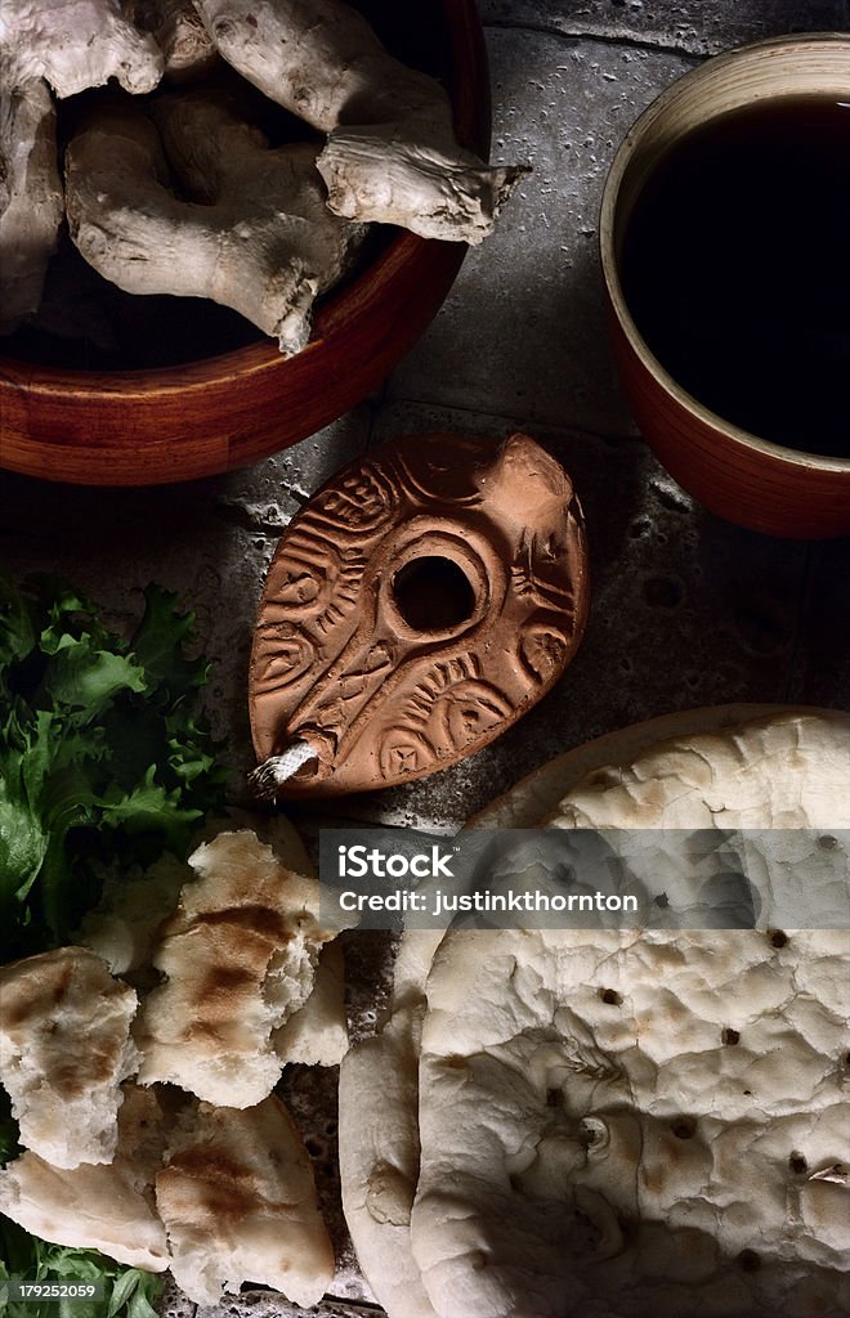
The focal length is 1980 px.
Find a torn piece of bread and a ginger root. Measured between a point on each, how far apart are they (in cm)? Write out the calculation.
Torn piece of bread: at (229, 973), depth ≈ 48.1 cm
Ginger root: at (214, 231), depth ≈ 45.3 cm
Difference in the image plane ≈ 17.5 cm
Depth difference = 48.1 - 45.3 = 2.8 cm
Total distance = sqrt(difference in the image plane^2 + depth difference^2) = sqrt(17.5^2 + 2.8^2) = 17.7 cm
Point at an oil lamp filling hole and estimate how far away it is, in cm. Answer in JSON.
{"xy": [433, 595], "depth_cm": 53.1}
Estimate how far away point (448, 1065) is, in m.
0.471
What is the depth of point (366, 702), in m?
0.512
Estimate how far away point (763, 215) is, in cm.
50.8
